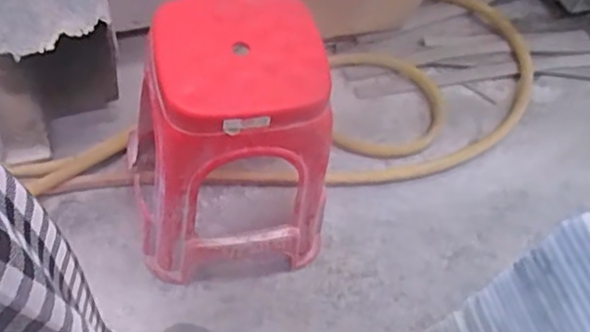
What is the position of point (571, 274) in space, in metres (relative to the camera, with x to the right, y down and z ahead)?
(0.251, 0.105, 0.622)

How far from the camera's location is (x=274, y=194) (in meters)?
1.468

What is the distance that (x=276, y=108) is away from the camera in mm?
1027

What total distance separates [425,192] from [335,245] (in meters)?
0.298

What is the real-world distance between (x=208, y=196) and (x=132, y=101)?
29.2 centimetres

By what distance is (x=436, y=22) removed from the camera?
1999 mm

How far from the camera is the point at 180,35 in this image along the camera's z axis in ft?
3.593

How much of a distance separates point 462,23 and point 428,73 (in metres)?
0.257

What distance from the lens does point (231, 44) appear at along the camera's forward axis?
1120mm

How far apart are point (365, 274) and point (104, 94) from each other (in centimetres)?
72.5

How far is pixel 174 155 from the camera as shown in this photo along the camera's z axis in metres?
1.099

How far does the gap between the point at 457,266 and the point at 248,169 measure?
0.528 metres

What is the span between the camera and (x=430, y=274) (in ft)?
4.741

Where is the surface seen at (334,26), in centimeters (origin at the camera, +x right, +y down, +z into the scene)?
(8.7, -35.1, 172.9)

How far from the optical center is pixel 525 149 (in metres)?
1.728

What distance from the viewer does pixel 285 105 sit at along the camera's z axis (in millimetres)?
1036

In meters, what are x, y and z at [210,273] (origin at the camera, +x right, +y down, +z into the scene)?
(-0.194, 0.241, 1.381)
